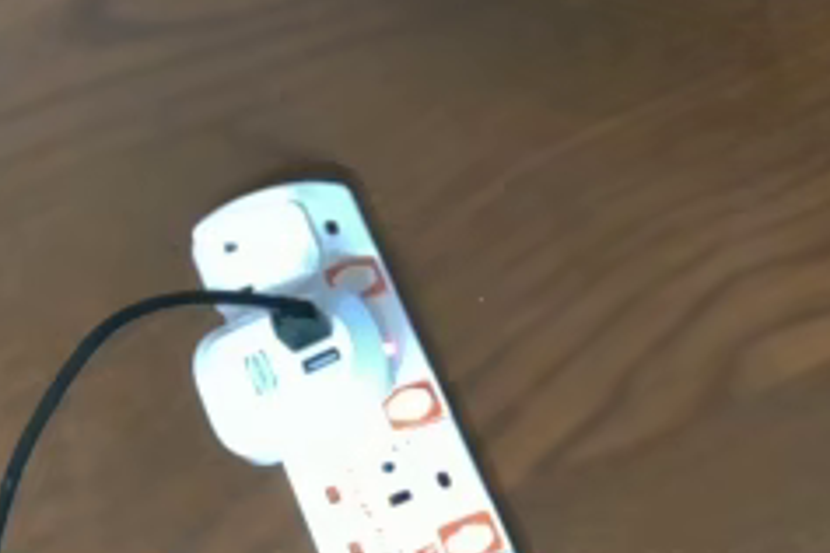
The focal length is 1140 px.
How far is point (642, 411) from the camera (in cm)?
43.6
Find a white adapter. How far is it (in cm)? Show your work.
Pixel: (323, 393)
Edge pixels: (287, 478), (450, 403)
Apparent size = sqrt((450 - 287)^2 + (478 - 403)^2) = 179 px
True size ≈ 6.8 cm
Depth = focal length * true size / apparent size = 1140 * 6.8 / 179 = 43.3 cm
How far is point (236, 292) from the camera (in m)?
0.441
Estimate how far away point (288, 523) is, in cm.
45.1
